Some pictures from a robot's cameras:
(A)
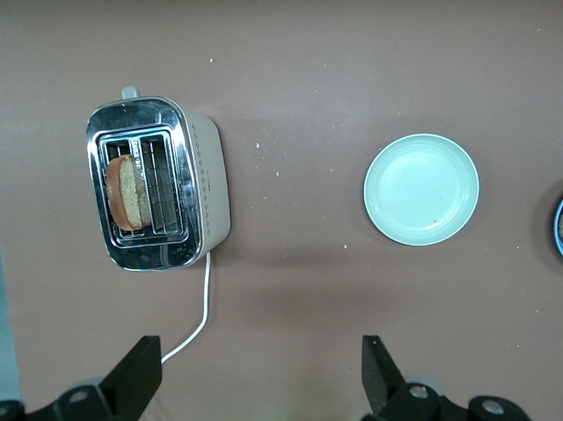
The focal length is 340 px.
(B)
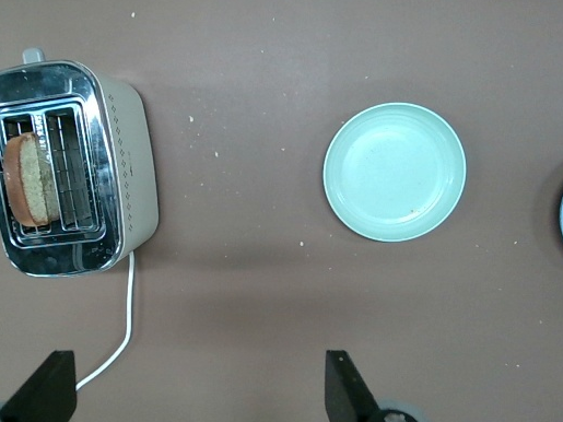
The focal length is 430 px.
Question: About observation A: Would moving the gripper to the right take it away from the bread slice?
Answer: Yes

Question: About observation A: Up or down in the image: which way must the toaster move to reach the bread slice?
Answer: down

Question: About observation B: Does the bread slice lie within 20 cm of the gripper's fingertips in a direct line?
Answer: No

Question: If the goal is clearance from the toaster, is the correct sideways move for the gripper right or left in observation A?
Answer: right

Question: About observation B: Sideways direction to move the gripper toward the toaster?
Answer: left

